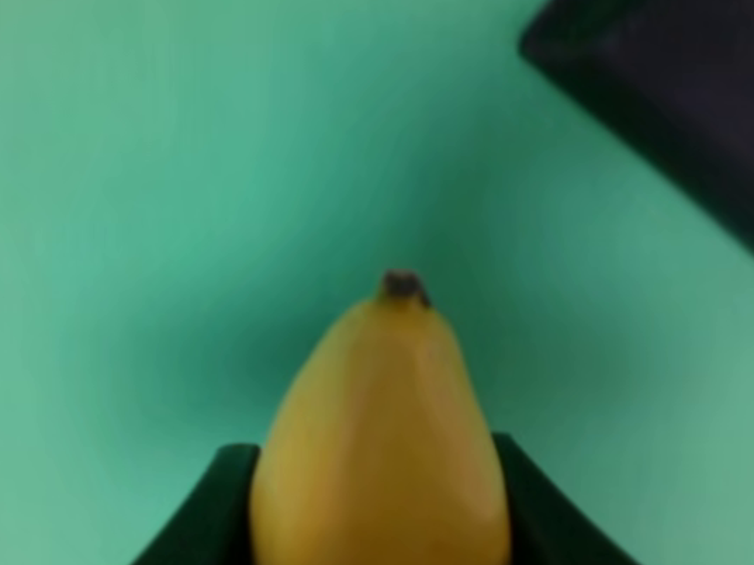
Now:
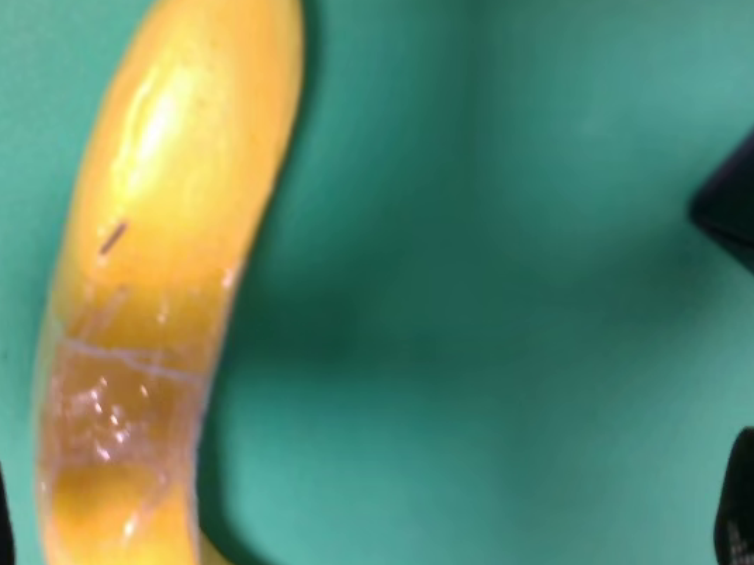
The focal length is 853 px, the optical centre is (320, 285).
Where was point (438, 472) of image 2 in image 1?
[326, 286]
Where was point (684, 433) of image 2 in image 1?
[544, 266]
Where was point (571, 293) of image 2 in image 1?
[432, 120]
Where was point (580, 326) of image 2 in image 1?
[442, 153]
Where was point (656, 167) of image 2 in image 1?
[494, 9]
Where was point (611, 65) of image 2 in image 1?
out of view
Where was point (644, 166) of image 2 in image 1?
[484, 7]
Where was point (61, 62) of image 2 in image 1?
out of view
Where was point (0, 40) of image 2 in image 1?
out of view
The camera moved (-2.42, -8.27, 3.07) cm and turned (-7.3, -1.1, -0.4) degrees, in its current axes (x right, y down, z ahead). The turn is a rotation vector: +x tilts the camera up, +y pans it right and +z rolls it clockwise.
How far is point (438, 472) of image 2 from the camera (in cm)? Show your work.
In image 1: (326, 286)
Lens distortion: small
With the camera's turn undone = (326, 286) rotated by (7.3, 1.1, 0.4) degrees = (343, 177)
Parallax in y = 177 - 472 = -295 px
Pixels from centre = 177 - 285 = -108 px
Depth = (focal length * move down - pixels from centre * move ahead) / parallax = (853 * (-8.27) - (-108) * 3.07) / (-295) = (-7054.31 - (-331.56)) / (-295) = -6722.75 / (-295) = 22.8 cm
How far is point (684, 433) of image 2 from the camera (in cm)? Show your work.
In image 1: (544, 266)
Lens distortion: small
With the camera's turn undone = (544, 266) rotated by (7.3, 1.1, 0.4) degrees = (565, 158)
Parallax in y = 158 - 433 = -275 px
Pixels from centre = 158 - 285 = -127 px
Depth = (focal length * move down - pixels from centre * move ahead) / parallax = (853 * (-8.27) - (-127) * 3.07) / (-275) = (-7054.31 - (-389.89)) / (-275) = -6664.42 / (-275) = 24.2 cm
